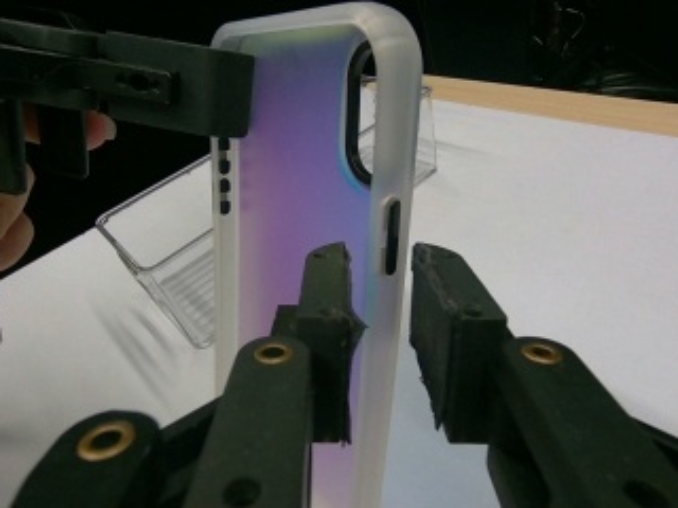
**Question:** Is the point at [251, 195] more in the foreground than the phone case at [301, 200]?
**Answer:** no

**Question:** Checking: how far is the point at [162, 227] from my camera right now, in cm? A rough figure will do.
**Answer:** Estimated at 43 centimeters.

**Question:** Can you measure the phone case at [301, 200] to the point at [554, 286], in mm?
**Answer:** The distance is about 214 millimeters.

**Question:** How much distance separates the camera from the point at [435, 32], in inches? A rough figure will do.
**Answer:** Maybe 58 inches.

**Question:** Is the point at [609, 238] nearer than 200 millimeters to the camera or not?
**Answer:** no

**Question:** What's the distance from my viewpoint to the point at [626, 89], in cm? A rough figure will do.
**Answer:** Its depth is about 167 centimeters.

